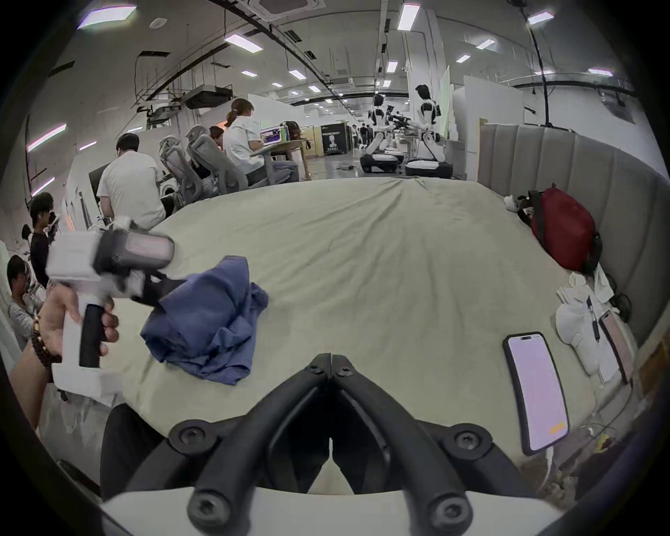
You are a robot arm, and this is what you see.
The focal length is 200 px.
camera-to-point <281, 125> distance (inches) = 69
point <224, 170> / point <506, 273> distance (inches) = 66
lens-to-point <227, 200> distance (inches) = 39
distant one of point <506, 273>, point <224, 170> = point <224, 170>
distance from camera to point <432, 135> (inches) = 87
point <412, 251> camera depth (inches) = 15
